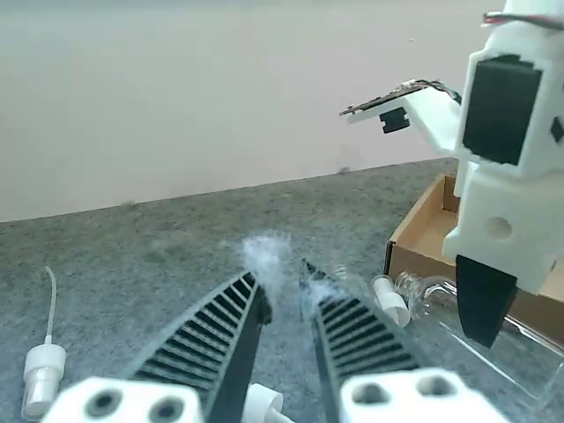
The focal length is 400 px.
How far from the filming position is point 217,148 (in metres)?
0.464

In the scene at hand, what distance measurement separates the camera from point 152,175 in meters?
0.457

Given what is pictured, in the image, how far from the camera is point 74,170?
17.02 inches

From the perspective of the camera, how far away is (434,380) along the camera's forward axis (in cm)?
7.6

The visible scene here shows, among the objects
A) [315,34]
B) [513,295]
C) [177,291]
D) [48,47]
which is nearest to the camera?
[513,295]

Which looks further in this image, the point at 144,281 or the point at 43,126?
the point at 43,126

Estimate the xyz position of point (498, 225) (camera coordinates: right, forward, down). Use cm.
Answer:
(8.1, 15.0, 0.5)

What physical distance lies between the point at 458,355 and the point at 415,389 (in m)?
0.222

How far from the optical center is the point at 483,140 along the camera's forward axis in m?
0.140

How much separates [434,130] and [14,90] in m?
0.396

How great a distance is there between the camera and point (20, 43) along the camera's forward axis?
0.370 metres

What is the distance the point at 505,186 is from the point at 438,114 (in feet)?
0.164

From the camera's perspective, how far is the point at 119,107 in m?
0.417

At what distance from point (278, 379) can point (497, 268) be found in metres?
0.155

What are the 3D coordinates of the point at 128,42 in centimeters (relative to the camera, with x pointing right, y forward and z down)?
(-15.1, 39.4, -16.5)

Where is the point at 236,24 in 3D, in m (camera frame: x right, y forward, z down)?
(-0.046, 0.409, -0.191)

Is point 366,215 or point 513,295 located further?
point 366,215

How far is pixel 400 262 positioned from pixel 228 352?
24.5cm

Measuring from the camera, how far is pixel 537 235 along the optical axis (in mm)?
141

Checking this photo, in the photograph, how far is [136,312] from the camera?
0.310 meters

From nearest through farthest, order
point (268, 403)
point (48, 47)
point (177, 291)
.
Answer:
point (268, 403), point (177, 291), point (48, 47)

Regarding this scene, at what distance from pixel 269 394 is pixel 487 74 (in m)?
0.188

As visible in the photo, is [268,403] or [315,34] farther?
[315,34]
